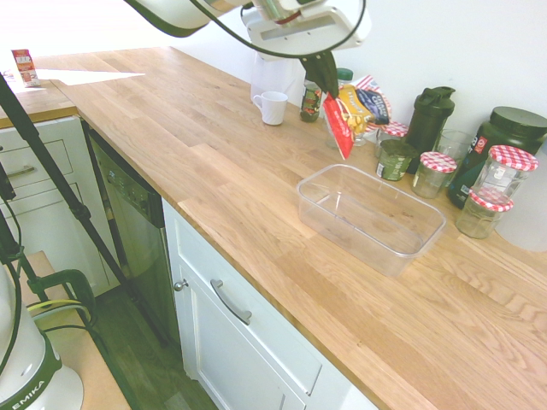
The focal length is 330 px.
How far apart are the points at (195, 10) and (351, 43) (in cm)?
21.0
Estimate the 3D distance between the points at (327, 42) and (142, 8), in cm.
24.7
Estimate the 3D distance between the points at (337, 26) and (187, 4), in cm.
19.5
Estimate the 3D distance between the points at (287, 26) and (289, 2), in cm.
6.1
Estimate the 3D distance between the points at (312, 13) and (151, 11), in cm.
20.5
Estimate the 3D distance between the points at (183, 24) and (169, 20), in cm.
1.7
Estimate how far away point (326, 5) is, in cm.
41.8
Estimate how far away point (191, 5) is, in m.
0.38
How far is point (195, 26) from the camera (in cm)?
42.9
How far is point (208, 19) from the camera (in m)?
0.41
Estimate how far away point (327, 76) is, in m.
0.54
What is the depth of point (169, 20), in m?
0.41
